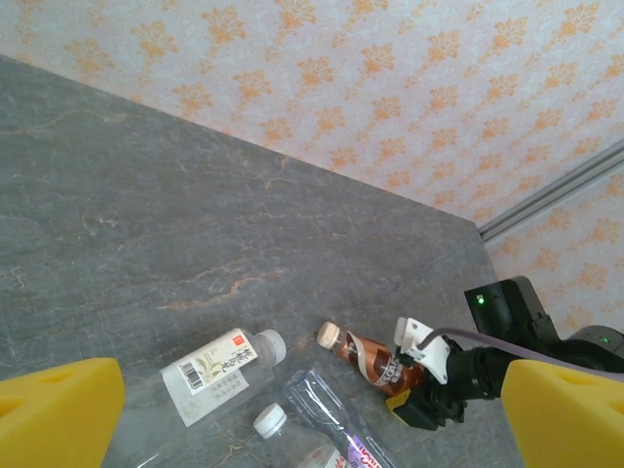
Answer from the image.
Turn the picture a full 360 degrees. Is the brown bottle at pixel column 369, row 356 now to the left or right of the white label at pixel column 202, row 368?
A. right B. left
A. right
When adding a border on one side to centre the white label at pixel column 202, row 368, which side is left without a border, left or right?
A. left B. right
B. right
